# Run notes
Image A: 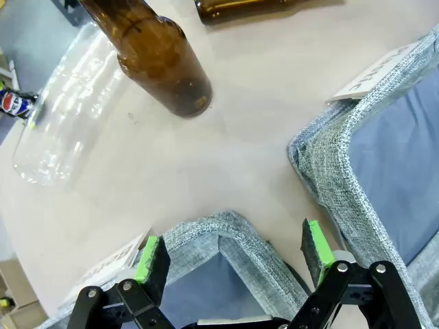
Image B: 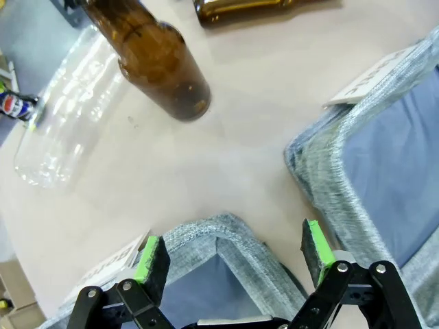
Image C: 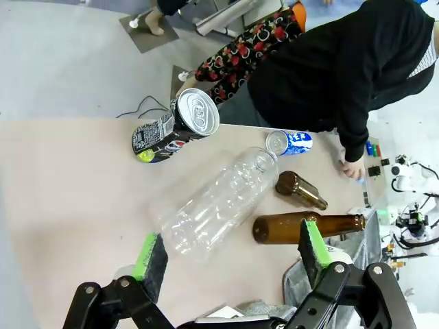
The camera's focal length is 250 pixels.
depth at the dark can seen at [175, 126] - 0.243 metres.
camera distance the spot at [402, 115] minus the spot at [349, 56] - 2.074 metres.
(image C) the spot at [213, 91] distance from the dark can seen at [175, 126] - 1.250 metres.
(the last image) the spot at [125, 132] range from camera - 0.298 metres.
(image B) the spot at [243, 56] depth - 0.268 metres.
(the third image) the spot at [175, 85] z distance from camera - 1.531 metres.
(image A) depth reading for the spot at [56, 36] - 1.466 metres.
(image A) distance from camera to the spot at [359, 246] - 0.163 metres.
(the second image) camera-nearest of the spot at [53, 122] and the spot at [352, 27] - The spot at [352, 27].
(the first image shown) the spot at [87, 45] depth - 0.307 metres.
